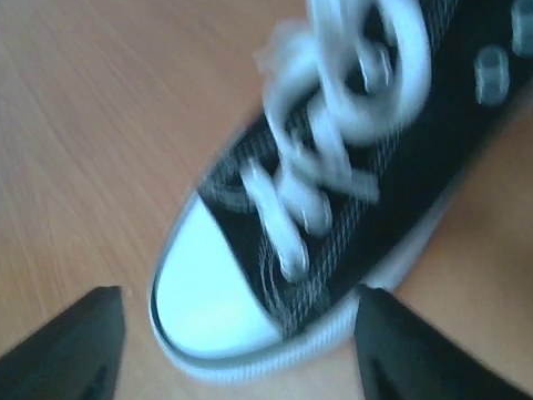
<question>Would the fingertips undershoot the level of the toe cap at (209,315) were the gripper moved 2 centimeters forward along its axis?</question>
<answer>Yes.</answer>
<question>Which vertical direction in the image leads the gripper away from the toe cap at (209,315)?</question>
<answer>Up.</answer>
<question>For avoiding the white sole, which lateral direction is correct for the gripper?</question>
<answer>Left.</answer>
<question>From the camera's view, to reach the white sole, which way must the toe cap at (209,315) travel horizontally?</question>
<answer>Right.</answer>
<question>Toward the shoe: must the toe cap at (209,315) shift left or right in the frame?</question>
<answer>Right.</answer>
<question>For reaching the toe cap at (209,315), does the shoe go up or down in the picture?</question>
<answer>Down.</answer>
